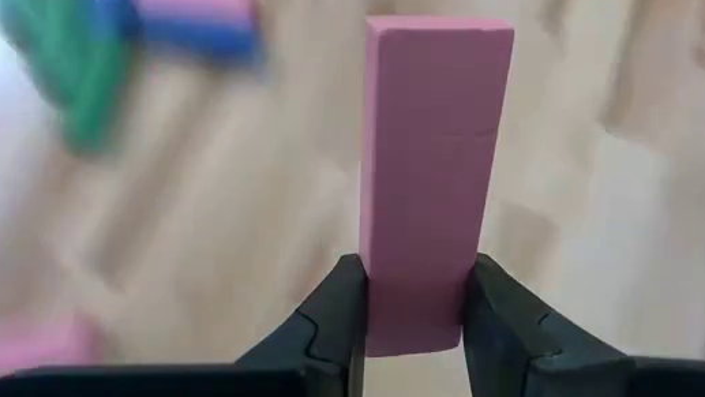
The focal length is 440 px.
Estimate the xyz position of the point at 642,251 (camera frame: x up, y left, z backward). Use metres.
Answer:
(-0.031, -0.168, -0.247)

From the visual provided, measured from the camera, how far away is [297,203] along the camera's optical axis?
0.253 m

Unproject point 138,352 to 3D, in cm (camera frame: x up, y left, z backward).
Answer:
(-8.0, 11.0, -23.0)

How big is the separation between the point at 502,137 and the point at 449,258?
19.4 centimetres

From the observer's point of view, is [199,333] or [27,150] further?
[27,150]

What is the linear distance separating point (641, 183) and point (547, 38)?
11.0cm

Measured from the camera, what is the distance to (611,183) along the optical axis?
0.258 meters

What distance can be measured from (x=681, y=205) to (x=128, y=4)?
1.160 feet

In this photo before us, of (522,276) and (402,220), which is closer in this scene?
(402,220)

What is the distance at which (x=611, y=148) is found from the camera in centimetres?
26.4

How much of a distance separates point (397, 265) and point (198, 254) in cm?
18.0

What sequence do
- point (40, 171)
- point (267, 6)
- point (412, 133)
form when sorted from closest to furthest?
point (412, 133)
point (40, 171)
point (267, 6)

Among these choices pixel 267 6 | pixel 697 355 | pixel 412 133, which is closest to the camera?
pixel 412 133

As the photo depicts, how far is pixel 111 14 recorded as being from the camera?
10.61 inches

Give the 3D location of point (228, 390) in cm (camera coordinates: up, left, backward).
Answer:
(-1.5, 1.0, -3.5)

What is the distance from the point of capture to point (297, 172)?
0.258m

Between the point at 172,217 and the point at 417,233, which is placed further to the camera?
the point at 172,217

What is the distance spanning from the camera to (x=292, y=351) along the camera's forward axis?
0.063 meters

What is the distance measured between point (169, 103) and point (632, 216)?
283mm

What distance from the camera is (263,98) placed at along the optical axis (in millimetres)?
271

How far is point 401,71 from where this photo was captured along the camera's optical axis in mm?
76

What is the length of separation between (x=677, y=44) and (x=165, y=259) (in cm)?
34.9

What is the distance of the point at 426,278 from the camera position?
3.67 inches
